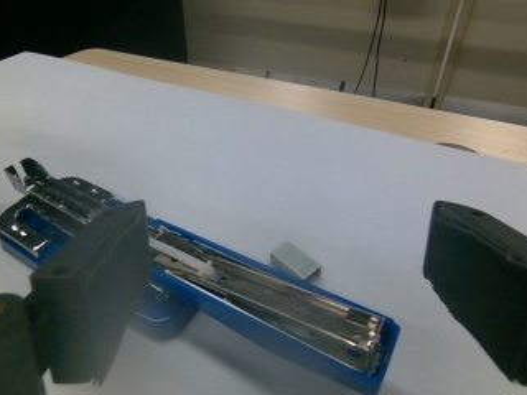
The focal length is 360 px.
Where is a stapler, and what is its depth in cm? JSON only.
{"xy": [236, 288], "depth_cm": 13.6}
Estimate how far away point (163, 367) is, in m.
0.147
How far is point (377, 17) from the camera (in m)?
1.196
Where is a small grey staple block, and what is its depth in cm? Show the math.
Pixel: (295, 260)
Endpoints: (274, 249), (315, 277)
Apparent size = sqrt((315 - 274)^2 + (277 - 249)^2) = 50 px
True size ≈ 2.5 cm
Depth = focal length * true size / apparent size = 360 * 2.5 / 50 = 18.0 cm
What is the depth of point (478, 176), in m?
0.230
